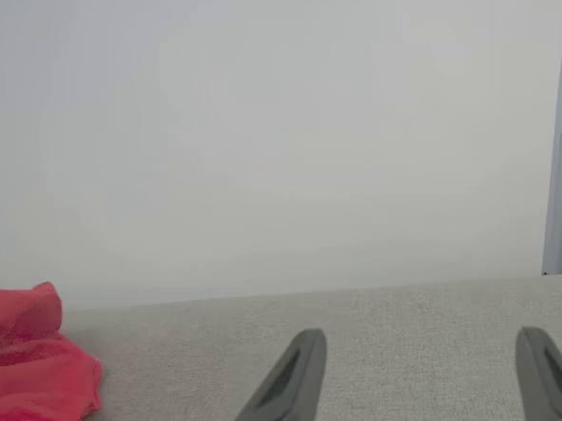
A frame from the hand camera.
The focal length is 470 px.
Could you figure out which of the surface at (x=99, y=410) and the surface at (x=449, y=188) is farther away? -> The surface at (x=449, y=188) is the more distant one.
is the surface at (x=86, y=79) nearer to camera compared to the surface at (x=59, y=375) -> No.
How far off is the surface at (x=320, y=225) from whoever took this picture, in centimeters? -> Somewhere near 60.5 cm.
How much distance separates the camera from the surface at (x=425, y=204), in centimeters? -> Approximately 57.6 cm.
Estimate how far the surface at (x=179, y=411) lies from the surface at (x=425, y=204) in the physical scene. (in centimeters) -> Estimated: 37.7 cm.
